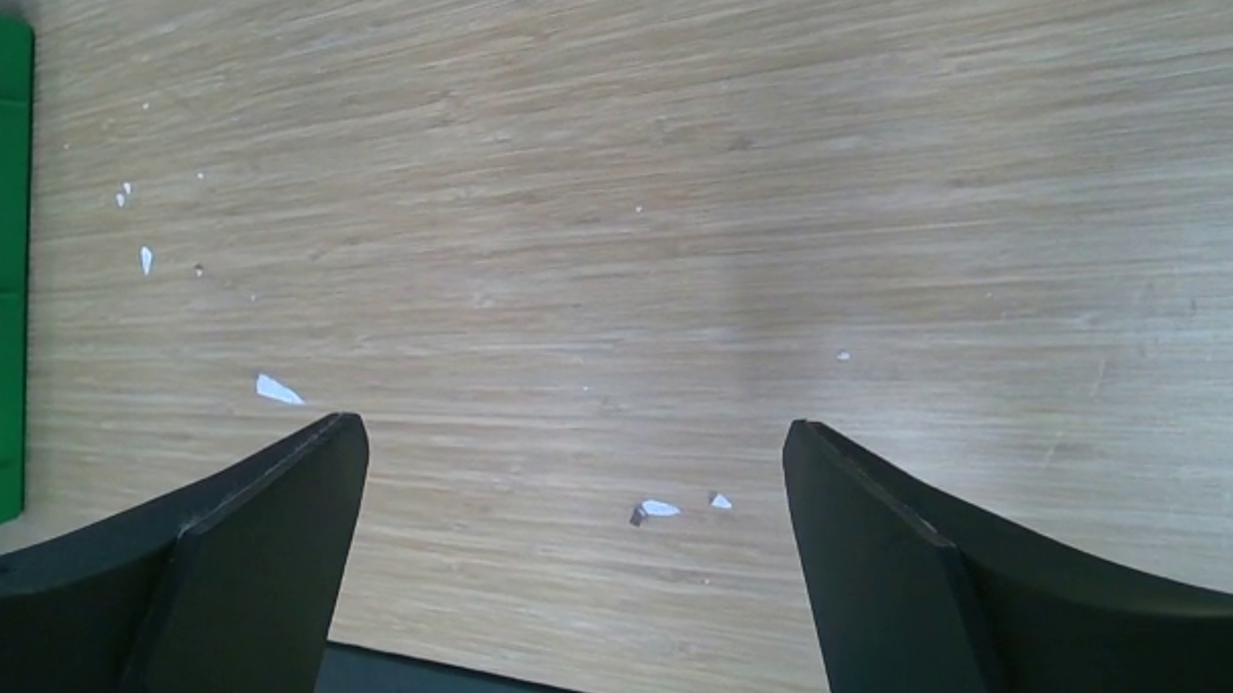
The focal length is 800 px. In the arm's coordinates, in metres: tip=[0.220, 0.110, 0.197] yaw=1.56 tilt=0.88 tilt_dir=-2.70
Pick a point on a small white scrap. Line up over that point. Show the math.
Small white scrap: at (265, 386)
Spot straight below the gripper: (796, 342)
Gap right in the image ≈ -0.291 m
Gap up in the image ≈ -0.041 m
Image right, in the arm's axes = (cos(yaw), sin(yaw)) = (cos(1.56), sin(1.56)) = (0.011, 1.000)
Image up, in the arm's axes = (-sin(yaw), cos(yaw)) = (-1.000, 0.011)
Move = gap right × image right + gap up × image up = -0.291 × (0.011, 1.000) + (-0.041) × (-1.000, 0.011) = (0.038, -0.291) m
New position = tip + move = (0.220, 0.110) + (0.038, -0.291) = (0.258, -0.181) m
Distance to move = √(0.038² + (-0.291)²) = 0.293 m
Lined up before moving (within 0.02 m)? 0.293 ≥ 0.02, so no
